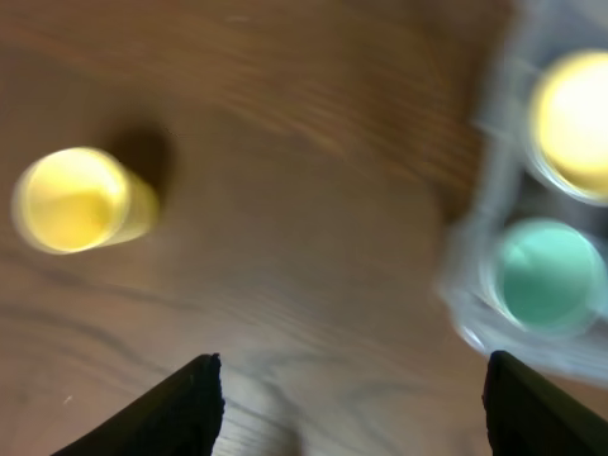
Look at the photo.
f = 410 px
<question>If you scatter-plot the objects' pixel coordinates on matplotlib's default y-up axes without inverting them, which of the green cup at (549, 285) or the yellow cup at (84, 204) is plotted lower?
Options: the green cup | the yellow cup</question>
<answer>the yellow cup</answer>
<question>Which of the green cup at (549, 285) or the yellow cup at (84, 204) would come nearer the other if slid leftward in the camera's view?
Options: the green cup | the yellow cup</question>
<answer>the green cup</answer>
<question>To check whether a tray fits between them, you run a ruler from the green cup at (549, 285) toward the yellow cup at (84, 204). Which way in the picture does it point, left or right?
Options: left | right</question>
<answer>left</answer>
